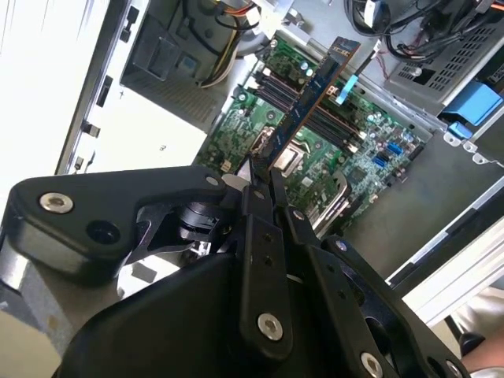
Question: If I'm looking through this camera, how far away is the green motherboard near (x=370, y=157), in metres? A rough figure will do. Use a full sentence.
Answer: From the viewpoint of this photo, the green motherboard near (x=370, y=157) is 0.42 m away.

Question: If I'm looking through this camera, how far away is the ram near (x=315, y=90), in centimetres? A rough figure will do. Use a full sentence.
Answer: The depth of the ram near (x=315, y=90) is 16 cm.

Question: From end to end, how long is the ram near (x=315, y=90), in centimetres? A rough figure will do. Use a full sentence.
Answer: Judging from the image, the ram near (x=315, y=90) is about 7 cm long.

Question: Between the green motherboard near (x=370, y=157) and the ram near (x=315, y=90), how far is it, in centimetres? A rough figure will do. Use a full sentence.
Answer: The vector from the ram near (x=315, y=90) to the green motherboard near (x=370, y=157) has a length of 30 cm.

